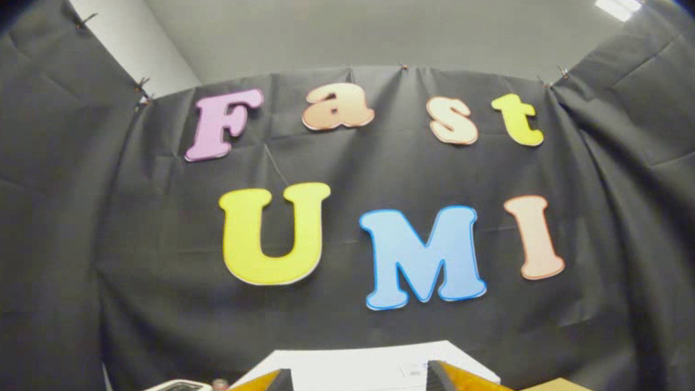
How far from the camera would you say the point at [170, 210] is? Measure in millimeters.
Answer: ~839 mm
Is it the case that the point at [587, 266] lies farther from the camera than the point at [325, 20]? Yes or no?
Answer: no
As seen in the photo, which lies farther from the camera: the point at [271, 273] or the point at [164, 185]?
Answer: the point at [164, 185]
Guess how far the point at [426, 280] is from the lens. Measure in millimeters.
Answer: ~753 mm
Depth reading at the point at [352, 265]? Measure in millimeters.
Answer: ~770 mm
